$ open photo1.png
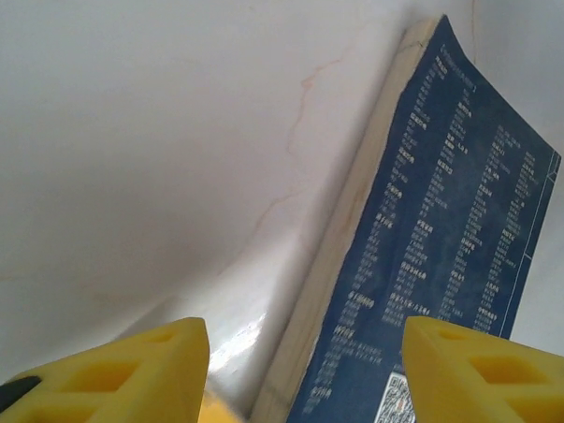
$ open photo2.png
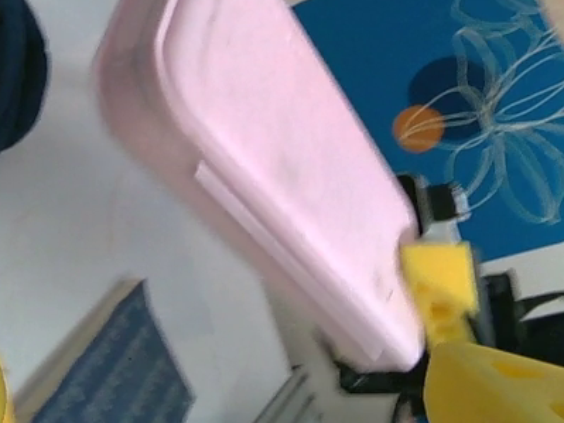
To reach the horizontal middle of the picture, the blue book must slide right.
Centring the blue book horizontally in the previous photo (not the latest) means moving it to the left.
